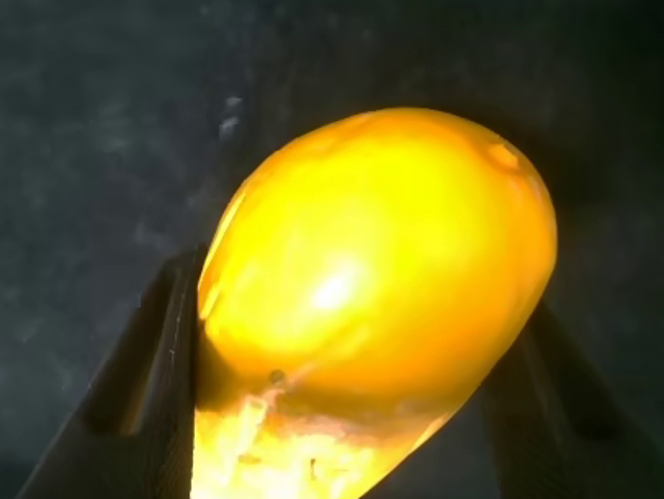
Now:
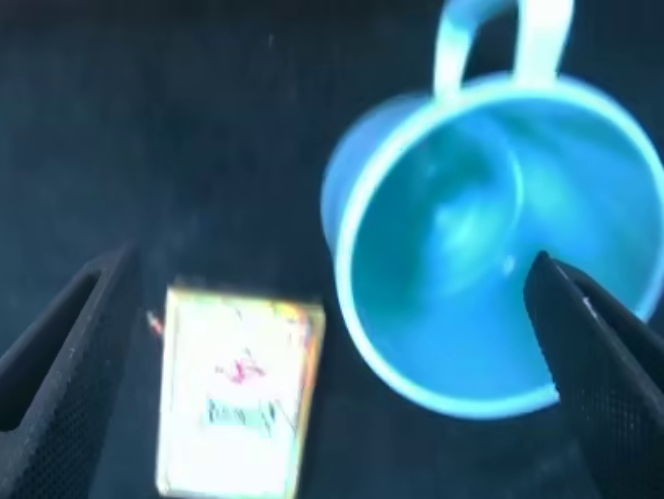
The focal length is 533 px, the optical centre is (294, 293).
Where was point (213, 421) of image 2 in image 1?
out of view
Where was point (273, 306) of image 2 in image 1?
out of view
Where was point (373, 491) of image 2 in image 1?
out of view
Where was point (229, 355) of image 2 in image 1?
out of view
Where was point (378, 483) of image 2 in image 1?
out of view
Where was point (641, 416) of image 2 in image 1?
on the gripper
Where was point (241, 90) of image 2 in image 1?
out of view
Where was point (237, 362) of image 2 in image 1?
out of view
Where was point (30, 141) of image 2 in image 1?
out of view
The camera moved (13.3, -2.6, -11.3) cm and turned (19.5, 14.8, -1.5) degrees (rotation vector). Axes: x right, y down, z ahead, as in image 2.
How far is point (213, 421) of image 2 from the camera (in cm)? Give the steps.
In image 1: out of view, so can't triangulate
Estimated depth ≈ 22.5 cm
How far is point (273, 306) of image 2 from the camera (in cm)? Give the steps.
In image 1: out of view, so can't triangulate
Estimated depth ≈ 20.9 cm
